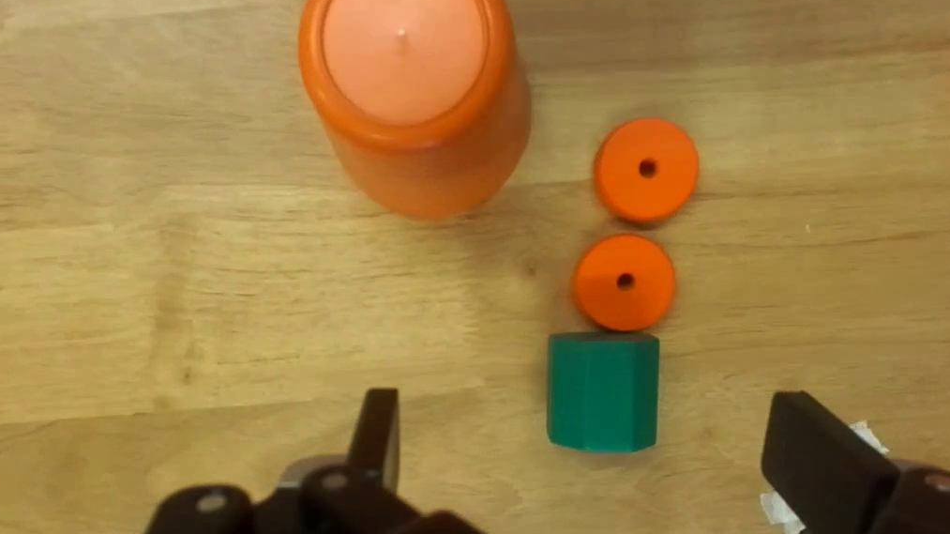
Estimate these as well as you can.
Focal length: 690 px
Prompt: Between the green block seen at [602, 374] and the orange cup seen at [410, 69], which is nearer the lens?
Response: The orange cup

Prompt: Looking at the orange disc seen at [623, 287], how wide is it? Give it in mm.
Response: 36 mm

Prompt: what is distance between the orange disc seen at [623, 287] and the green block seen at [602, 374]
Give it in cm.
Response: 4.4 cm

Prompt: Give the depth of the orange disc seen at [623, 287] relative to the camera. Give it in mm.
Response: 257 mm

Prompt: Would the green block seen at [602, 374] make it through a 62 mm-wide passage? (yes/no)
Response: Yes

